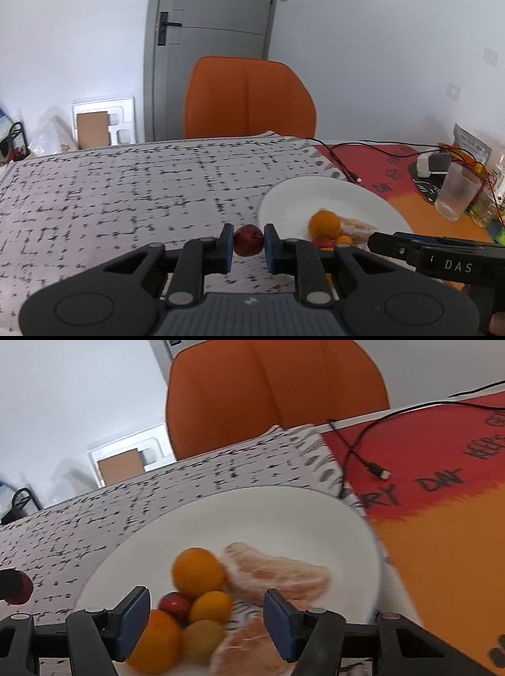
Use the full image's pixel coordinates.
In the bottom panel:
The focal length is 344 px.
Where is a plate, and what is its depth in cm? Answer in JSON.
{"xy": [346, 531], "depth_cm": 19.7}
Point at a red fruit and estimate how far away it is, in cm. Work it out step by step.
Position in the image: (172, 603)
Endpoints: (162, 597), (188, 613)
Size in the image = √((188 - 162)² + (613 - 597)²) = 31 px
True size ≈ 1.9 cm
Depth = focal length · true size / size in the image = 344 · 1.9 / 31 = 21.1 cm
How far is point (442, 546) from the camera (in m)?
0.195
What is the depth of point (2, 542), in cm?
48.4
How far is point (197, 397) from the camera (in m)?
0.635
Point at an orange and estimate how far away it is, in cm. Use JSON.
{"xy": [155, 642], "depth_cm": 17.8}
